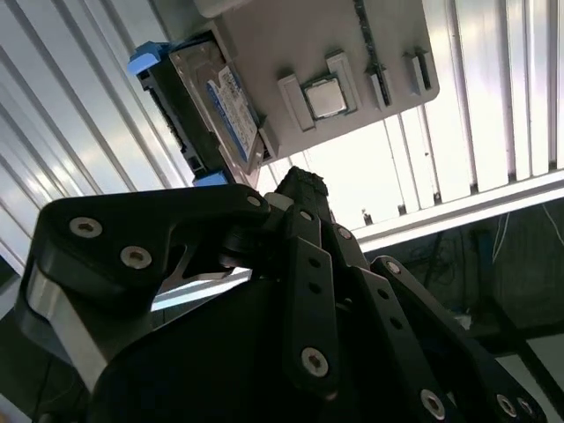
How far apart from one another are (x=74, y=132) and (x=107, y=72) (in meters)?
0.078

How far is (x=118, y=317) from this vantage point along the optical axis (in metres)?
0.073

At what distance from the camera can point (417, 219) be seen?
404 millimetres

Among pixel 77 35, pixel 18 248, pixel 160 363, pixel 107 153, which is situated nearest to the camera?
pixel 160 363

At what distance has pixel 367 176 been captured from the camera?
38.0cm

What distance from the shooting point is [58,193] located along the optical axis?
0.401 metres

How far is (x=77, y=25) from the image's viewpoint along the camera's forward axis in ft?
1.027

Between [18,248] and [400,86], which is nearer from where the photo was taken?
[400,86]

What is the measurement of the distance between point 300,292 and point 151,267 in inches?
1.35

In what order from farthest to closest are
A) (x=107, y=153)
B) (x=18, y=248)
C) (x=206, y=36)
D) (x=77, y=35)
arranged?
(x=18, y=248), (x=107, y=153), (x=77, y=35), (x=206, y=36)

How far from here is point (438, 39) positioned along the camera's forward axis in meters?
0.310

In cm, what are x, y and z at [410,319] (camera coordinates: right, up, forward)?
(4.0, -3.4, 10.8)

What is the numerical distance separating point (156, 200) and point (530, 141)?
1.304ft

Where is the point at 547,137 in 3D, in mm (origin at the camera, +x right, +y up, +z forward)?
(273, 73, 353)

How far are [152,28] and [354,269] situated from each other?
1.008 ft

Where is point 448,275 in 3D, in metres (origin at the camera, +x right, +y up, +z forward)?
(0.712, -0.281, 1.468)

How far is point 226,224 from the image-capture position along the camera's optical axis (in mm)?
106

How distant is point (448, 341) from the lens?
98 millimetres

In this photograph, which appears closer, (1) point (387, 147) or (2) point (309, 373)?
(2) point (309, 373)

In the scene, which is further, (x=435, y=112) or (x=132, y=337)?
(x=435, y=112)

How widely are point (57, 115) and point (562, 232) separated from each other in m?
1.684

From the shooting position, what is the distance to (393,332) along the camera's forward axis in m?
0.083

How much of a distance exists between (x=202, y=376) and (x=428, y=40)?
335 millimetres
